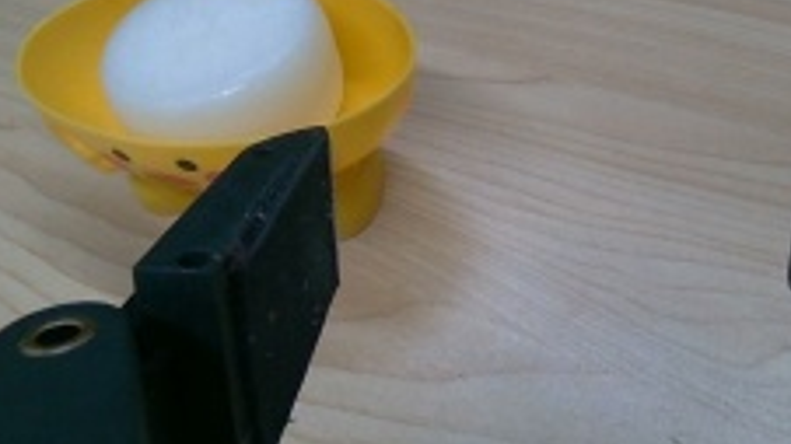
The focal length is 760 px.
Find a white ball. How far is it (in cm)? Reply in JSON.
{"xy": [222, 75], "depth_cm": 20.3}
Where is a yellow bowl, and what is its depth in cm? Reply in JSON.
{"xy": [173, 166], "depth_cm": 20.0}
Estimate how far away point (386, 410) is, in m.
0.202
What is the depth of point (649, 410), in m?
0.194
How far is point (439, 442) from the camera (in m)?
0.195
